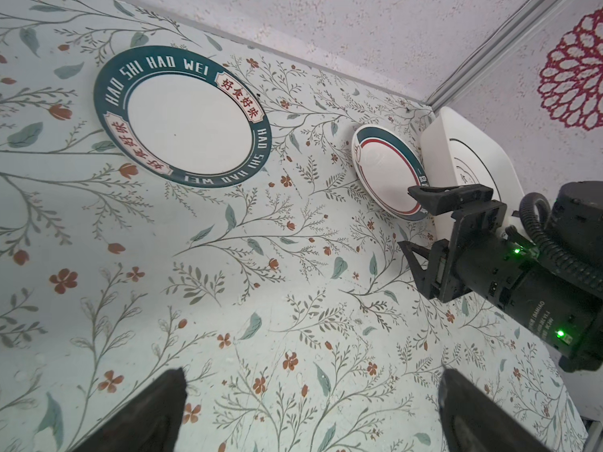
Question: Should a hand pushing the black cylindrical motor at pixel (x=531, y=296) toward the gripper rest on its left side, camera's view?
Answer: No.

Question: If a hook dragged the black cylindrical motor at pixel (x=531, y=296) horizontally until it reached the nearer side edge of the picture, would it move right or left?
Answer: Right.

